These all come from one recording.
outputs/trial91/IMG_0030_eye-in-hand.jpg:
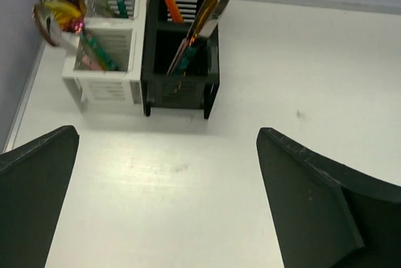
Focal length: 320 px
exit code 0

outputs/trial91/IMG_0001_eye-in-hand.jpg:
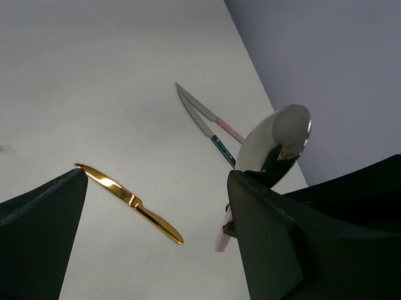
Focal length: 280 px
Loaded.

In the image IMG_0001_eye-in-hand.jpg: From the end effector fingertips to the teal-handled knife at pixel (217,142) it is 44 cm.
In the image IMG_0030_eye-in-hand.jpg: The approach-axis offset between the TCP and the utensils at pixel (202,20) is 27 cm.
